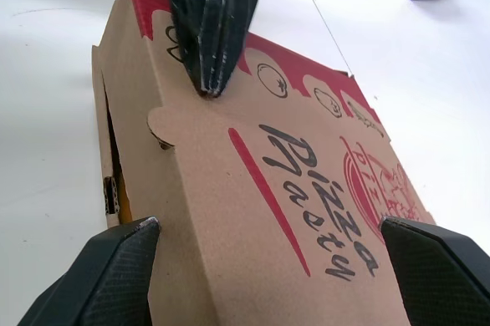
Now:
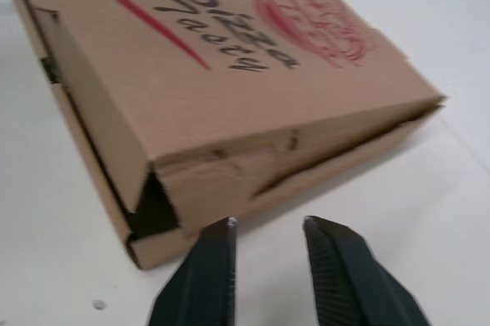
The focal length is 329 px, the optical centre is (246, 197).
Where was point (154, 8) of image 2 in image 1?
[263, 159]
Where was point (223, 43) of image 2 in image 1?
[320, 229]
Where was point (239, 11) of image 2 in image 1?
[332, 176]
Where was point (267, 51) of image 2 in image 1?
[354, 245]
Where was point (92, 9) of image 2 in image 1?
[204, 151]
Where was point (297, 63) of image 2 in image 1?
[377, 265]
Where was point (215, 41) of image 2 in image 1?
[313, 224]
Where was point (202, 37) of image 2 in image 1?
[303, 216]
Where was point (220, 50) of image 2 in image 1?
[317, 241]
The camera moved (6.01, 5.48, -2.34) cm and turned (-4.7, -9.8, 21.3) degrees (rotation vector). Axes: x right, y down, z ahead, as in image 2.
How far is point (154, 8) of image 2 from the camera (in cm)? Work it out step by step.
Match in image 1: (263, 159)
Lens distortion: small
Corrected for the turn = (263, 159) rotated by (4.7, 9.8, -21.3) degrees = (299, 117)
Parallax in x = 299 - 154 = 145 px
Pixels from centre = 299 - 246 = 53 px
Depth = (focal length * move right - pixels from centre * move ahead) / parallax = (329 * 6.01 - 53 * (-2.34)) / 145 = (1977.29 - (-124.02)) / 145 = 2101.31 / 145 = 14.5 cm
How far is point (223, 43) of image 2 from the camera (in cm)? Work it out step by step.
Match in image 1: (320, 229)
Lens distortion: small
Corrected for the turn = (320, 229) rotated by (4.7, 9.8, -21.3) degrees = (383, 162)
Parallax in x = 383 - 223 = 160 px
Pixels from centre = 383 - 246 = 137 px
Depth = (focal length * move right - pixels from centre * move ahead) / parallax = (329 * 6.01 - 137 * (-2.34)) / 160 = (1977.29 - (-320.58)) / 160 = 2297.87 / 160 = 14.4 cm
